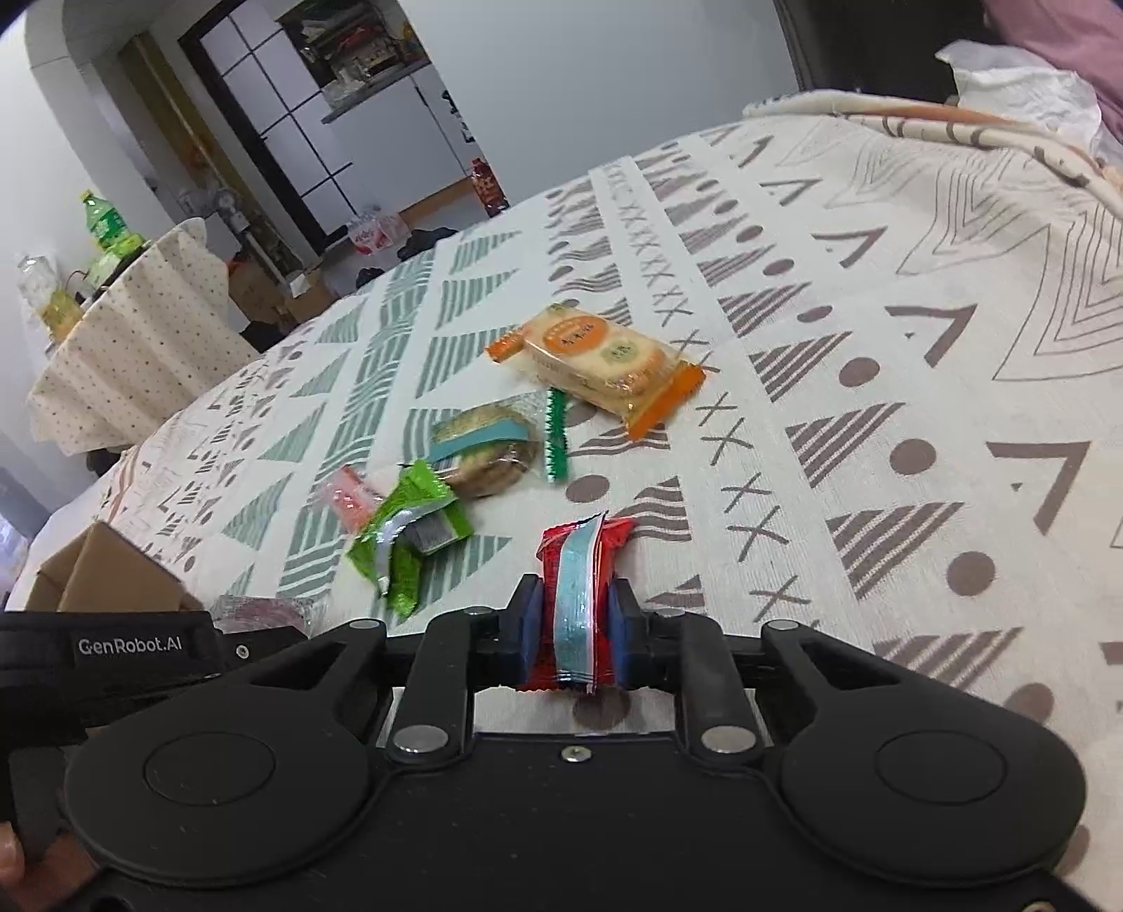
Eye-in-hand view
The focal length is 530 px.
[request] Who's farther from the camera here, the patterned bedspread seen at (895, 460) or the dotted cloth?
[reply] dotted cloth
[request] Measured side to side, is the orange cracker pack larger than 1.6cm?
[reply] yes
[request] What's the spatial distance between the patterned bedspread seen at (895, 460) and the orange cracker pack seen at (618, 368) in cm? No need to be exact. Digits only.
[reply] 12
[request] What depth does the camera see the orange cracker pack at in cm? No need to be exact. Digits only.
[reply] 21
